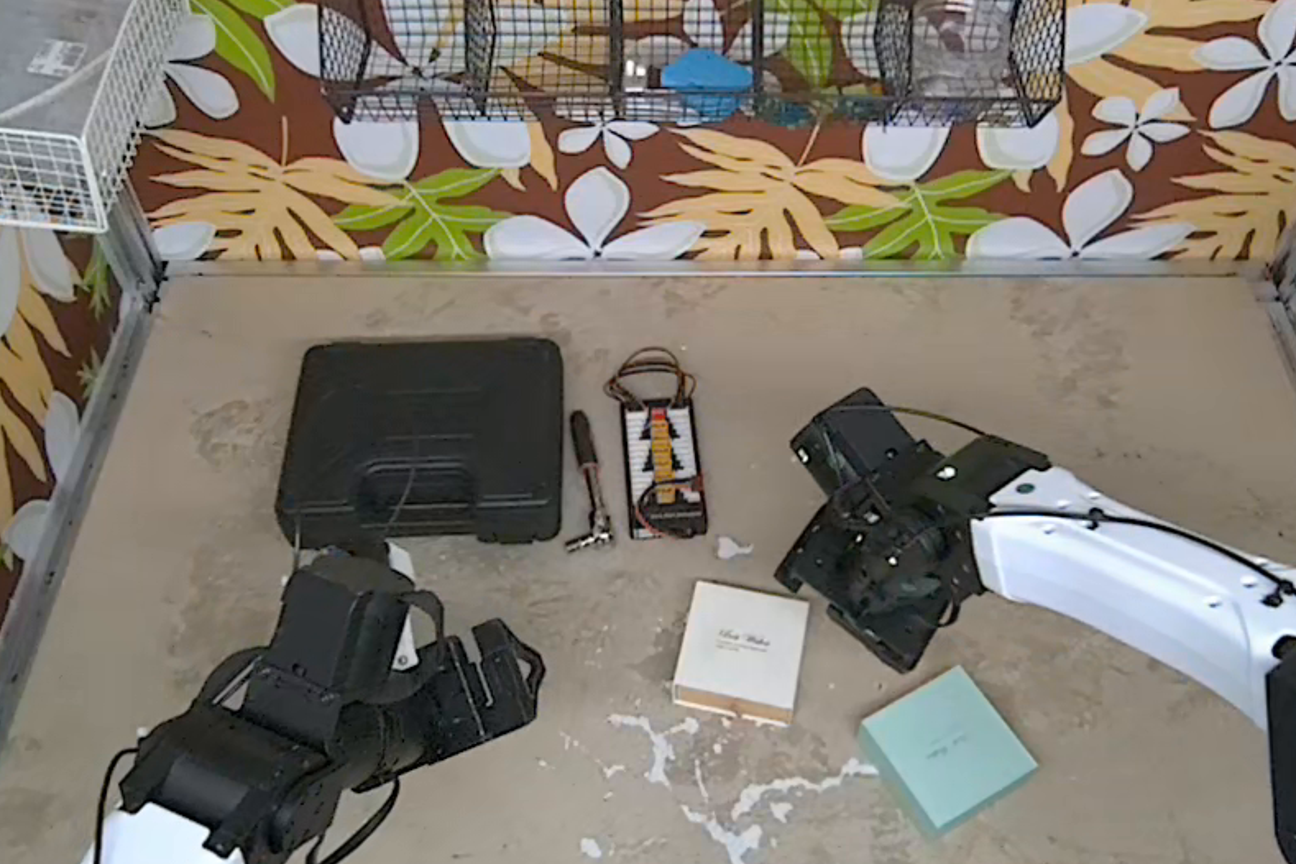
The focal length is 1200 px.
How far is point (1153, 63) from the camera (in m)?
1.077
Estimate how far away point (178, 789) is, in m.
0.545
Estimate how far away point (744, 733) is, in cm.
92.1
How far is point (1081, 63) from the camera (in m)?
1.087
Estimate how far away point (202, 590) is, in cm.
100.2
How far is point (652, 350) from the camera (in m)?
1.144
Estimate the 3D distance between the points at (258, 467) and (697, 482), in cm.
39.4
